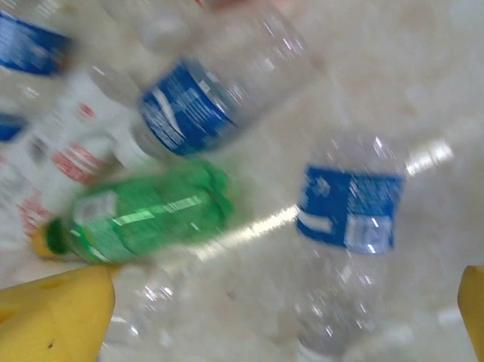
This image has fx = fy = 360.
<question>the green bottle at [126, 220] how wide
I need it in centimetres. Roughly is fine.</question>
<answer>About 5 centimetres.</answer>
